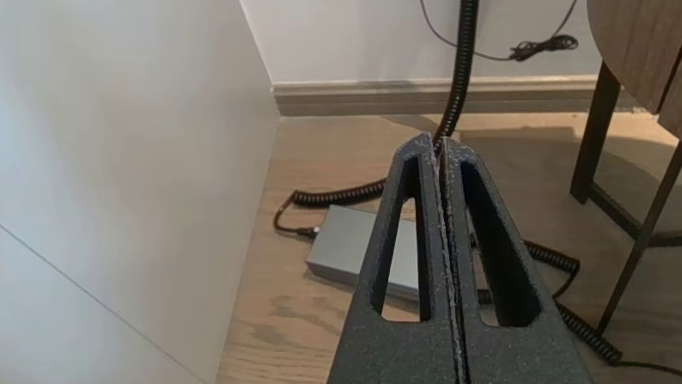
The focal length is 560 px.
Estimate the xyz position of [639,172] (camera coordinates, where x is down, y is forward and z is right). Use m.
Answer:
(-0.034, 0.929, 0.516)

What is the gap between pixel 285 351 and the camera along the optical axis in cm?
87.6

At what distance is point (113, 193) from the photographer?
0.623m

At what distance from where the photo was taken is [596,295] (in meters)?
0.831

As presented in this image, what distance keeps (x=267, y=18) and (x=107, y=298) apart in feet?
1.593

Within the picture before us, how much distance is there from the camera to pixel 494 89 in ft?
3.313

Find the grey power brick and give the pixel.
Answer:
(343, 252)

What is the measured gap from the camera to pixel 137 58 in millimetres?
641

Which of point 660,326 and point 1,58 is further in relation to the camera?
point 660,326

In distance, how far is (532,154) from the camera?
1.011 metres

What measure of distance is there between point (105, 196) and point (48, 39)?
0.169m

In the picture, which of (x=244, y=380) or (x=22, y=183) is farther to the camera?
(x=244, y=380)

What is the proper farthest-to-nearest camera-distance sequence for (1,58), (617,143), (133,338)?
(617,143) → (133,338) → (1,58)

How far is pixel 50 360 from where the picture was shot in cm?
55.6

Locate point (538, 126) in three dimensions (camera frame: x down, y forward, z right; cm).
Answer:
(-12.5, 104.7, 38.0)

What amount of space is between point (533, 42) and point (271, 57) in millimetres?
440

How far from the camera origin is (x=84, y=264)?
589mm

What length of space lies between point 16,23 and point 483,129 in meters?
0.802
